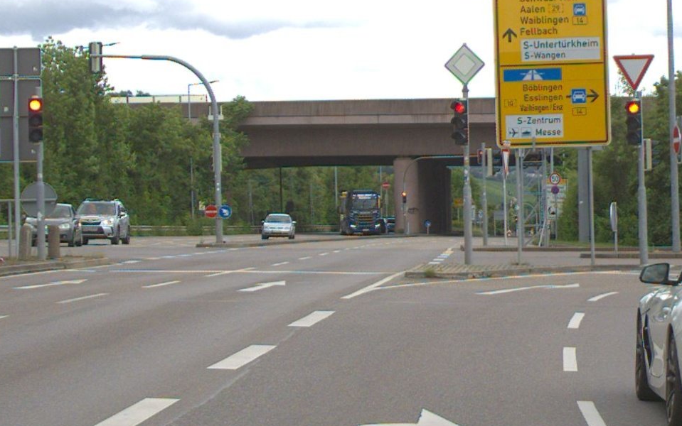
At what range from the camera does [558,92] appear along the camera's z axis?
48.3 metres

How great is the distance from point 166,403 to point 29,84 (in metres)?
34.1

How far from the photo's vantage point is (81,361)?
21016 millimetres

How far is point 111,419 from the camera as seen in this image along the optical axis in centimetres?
1581

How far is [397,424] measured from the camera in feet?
52.2

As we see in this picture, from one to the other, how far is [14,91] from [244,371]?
28.5 m

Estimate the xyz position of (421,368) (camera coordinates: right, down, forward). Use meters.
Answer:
(0.69, 1.32, 20.90)

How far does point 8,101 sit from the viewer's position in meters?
47.8

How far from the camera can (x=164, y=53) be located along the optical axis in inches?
3118

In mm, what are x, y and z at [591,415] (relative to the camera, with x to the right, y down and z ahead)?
(1721, 1386, 16728)

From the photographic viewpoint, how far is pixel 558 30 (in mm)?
48382

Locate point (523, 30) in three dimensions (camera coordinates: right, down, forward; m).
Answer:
(3.62, -3.62, 48.48)

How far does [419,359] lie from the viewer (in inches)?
857

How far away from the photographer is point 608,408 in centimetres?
1716
